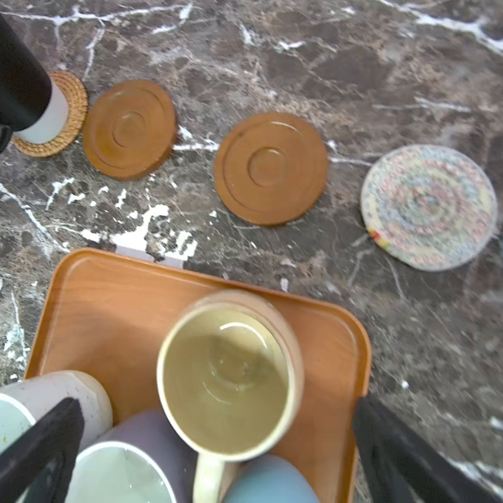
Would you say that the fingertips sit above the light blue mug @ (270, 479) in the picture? Yes.
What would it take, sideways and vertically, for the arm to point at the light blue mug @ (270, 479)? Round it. The horizontal and vertical correction to target the light blue mug @ (270, 479) is 1 inch to the right and 5 inches down.
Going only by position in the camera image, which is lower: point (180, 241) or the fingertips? The fingertips are lower in the camera image.
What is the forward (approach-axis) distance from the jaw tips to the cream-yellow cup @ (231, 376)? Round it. The forward distance from the fingertips along the approach axis to the cream-yellow cup @ (231, 376) is 5 inches.
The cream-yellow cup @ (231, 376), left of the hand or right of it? With respect to the fingers, the cream-yellow cup @ (231, 376) is located on the right.
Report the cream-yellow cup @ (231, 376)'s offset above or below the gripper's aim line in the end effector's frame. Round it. The TCP, moving up or down in the gripper frame to center on the cream-yellow cup @ (231, 376), needs to go 5 inches down.
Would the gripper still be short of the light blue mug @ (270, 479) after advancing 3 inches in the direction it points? No.
